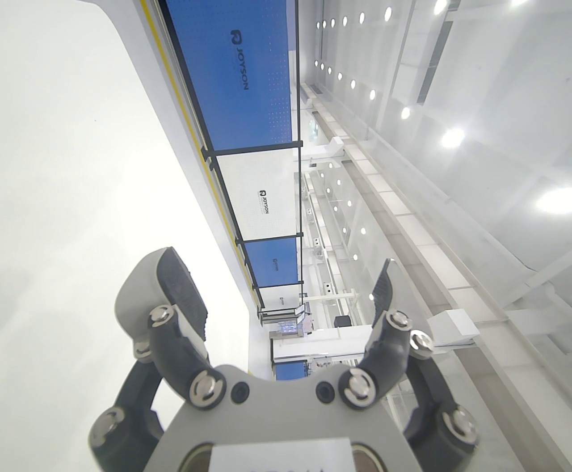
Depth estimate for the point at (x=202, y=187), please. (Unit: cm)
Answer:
221.0 centimetres.
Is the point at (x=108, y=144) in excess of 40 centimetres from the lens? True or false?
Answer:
False.
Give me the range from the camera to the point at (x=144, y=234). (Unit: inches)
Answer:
12.1 inches.
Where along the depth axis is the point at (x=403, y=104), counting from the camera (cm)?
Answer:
462.3 centimetres.
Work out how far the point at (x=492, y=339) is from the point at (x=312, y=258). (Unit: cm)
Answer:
431.5 centimetres.
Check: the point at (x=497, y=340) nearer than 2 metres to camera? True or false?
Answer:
False.
